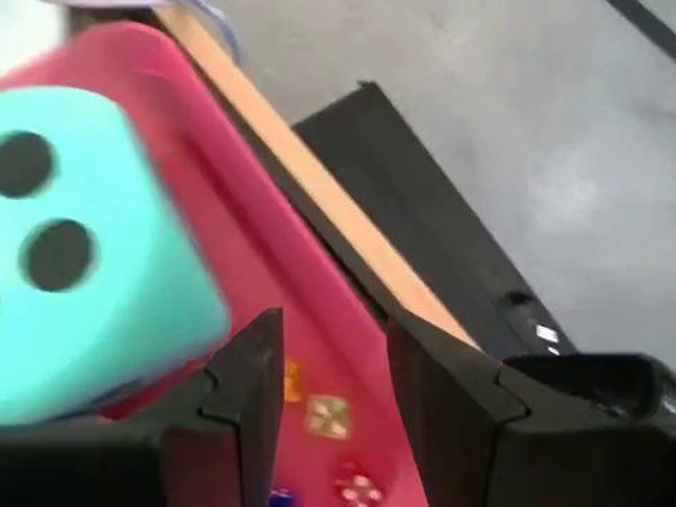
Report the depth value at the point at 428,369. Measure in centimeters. 8.3 centimeters from the camera.
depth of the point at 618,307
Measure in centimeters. It's roughly 113.0 centimeters from the lens.
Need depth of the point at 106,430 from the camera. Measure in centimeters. Its depth is about 3.5 centimeters.
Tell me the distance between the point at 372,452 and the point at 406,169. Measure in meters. Estimated: 0.449 meters.
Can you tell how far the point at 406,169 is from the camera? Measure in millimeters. I'd say 579 millimeters.
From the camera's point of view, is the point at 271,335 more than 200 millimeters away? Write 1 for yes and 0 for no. 0
